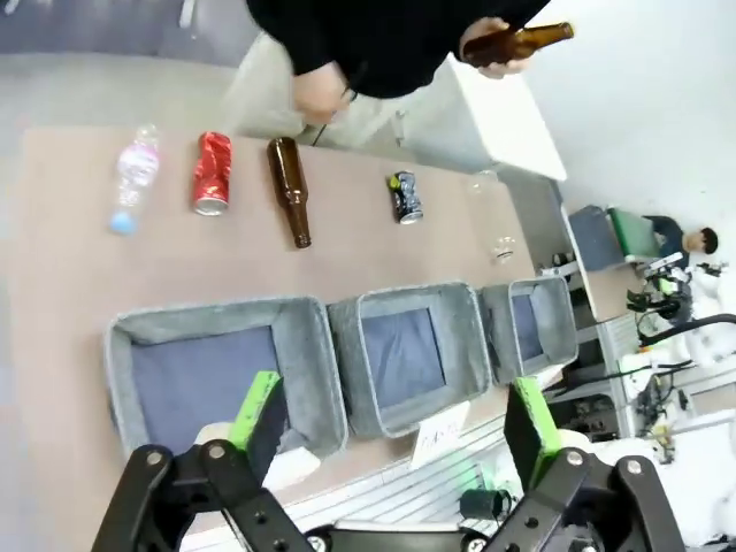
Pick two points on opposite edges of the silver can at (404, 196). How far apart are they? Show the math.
Physical size ≈ 11.1 cm
Edge pixels: (399, 171), (410, 223)
Size in pixels = √((410 - 399)² + (223 - 171)²) = 53 px
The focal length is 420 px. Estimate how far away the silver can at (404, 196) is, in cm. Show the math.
Distance from the camera = focal length · physical size / size in pixels = 420 · 11.1 / 53 = 88.0 cm
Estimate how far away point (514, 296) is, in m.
1.016
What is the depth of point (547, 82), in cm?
250.1
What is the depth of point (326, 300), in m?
0.697
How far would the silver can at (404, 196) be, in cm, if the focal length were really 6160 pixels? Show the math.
Distance from the camera = focal length · physical size / size in pixels = 6160 · 11.1 / 53 = 1290.1 cm
